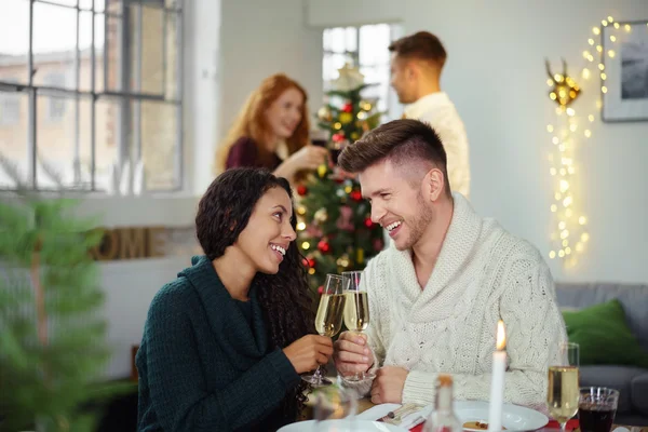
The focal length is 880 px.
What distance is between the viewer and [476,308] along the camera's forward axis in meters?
2.17

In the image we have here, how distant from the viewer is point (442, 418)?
1095 millimetres

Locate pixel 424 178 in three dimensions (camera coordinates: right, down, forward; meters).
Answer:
(0.27, -0.10, 2.32)

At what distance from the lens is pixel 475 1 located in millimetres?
5918

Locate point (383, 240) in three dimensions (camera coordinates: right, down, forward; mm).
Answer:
(367, 149, 5402)

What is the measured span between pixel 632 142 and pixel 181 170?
2819 millimetres

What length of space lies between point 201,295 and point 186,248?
3.57m

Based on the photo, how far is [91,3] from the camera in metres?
5.05

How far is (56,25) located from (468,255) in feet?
11.2

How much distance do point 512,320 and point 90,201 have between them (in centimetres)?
311

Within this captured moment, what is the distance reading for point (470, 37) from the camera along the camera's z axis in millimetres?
5926

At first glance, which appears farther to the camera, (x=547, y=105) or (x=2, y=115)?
(x=547, y=105)

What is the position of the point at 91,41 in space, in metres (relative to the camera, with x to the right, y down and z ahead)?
(-1.33, -1.00, 5.05)

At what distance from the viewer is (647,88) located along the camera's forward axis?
5363mm

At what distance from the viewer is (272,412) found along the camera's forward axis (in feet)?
6.58

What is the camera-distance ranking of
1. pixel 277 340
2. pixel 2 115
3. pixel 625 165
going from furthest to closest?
pixel 625 165 → pixel 2 115 → pixel 277 340

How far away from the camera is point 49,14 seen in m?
4.81

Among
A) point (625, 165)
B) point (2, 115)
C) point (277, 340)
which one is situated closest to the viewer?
point (277, 340)

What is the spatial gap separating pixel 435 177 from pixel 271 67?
3871mm

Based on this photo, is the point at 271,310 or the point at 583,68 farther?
the point at 583,68

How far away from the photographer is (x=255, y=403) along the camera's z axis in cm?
182

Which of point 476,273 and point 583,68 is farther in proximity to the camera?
point 583,68

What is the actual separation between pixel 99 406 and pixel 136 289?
14.1 feet
